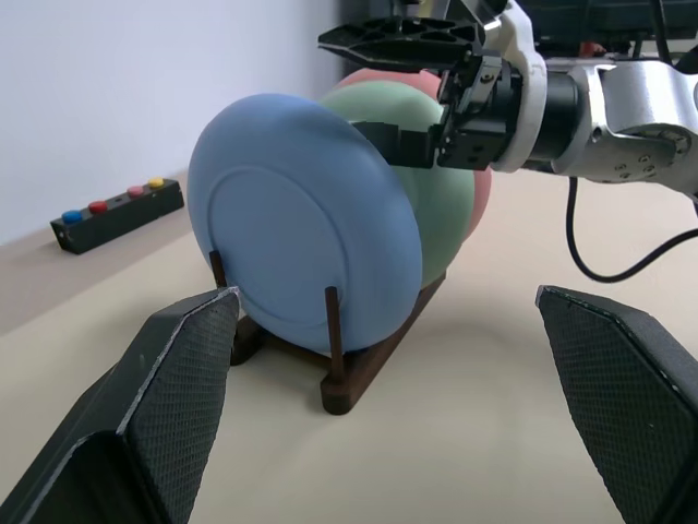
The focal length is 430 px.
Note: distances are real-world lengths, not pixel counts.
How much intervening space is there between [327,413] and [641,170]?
0.250m

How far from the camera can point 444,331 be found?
1.194ft

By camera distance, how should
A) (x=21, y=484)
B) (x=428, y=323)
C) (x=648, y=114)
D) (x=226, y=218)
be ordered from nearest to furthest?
(x=21, y=484), (x=648, y=114), (x=226, y=218), (x=428, y=323)

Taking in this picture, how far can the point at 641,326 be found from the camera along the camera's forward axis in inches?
2.83

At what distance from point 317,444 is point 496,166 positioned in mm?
206

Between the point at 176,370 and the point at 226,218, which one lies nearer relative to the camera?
the point at 176,370

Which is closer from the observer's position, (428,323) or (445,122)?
(445,122)

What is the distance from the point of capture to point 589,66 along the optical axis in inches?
9.51

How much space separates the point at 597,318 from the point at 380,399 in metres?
0.244

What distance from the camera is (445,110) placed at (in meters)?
0.256

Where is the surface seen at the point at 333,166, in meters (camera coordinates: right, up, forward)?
(-0.009, 0.053, 0.234)

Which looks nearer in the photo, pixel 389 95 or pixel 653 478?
pixel 653 478

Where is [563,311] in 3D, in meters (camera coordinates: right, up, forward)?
(0.045, -0.010, 0.091)

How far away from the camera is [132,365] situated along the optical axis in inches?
2.57

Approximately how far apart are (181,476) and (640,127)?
10.42 inches

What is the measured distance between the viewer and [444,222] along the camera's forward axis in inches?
12.28

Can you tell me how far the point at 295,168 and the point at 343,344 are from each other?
0.418ft

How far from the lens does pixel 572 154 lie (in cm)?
24.5

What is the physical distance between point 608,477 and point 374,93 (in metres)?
0.278

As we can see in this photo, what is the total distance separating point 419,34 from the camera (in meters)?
0.210

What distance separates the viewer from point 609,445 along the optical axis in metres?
0.074

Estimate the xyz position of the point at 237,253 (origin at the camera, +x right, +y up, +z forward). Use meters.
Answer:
(-0.081, 0.007, 0.310)

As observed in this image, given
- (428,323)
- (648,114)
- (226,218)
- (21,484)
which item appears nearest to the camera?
(21,484)
